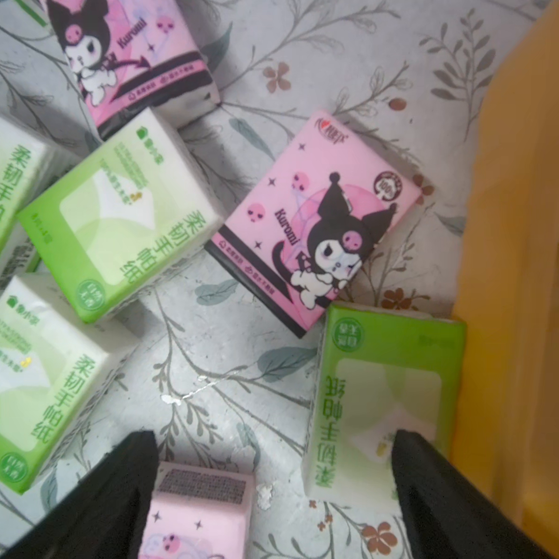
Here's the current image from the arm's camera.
From the camera's view, if a tape measure were pulled out from the pocket tissues at pixel x=119, y=213 to reach the gripper, which way would it extend, left or right? -> right
In the camera view, which side of the pocket tissues at pixel x=119, y=213, right or left, faces toward the gripper? -> right
